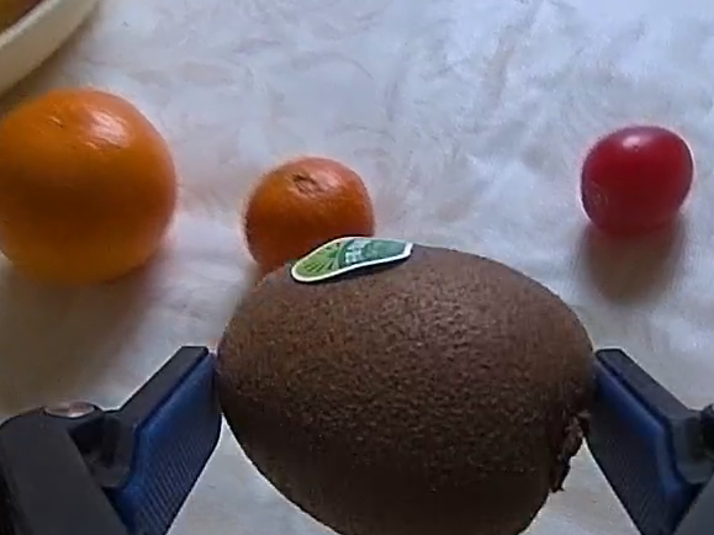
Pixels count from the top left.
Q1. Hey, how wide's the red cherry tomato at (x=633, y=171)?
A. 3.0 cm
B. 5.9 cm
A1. A

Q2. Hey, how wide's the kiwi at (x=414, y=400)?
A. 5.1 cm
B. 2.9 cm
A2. A

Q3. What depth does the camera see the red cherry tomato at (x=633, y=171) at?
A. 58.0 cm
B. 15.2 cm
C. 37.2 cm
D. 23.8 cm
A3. D

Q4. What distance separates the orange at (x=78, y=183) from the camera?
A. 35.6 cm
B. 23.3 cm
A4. B

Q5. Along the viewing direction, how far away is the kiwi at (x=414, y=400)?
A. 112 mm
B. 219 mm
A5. A

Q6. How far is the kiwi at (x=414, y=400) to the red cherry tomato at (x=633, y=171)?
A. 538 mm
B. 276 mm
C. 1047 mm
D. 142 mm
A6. D

